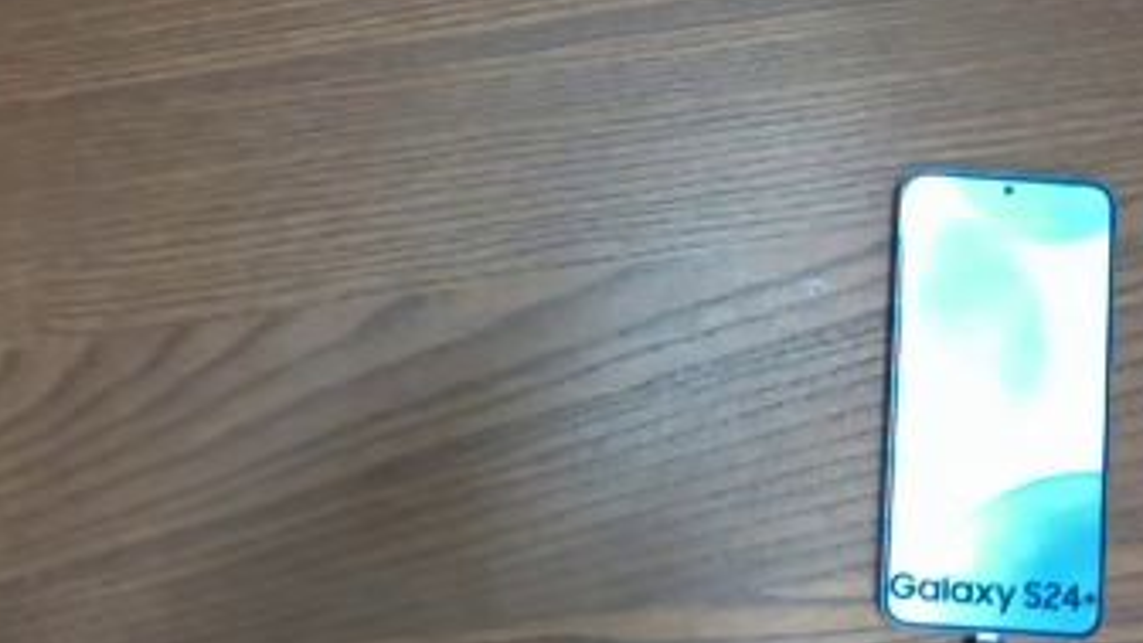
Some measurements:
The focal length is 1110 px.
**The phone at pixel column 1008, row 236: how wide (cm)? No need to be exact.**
7

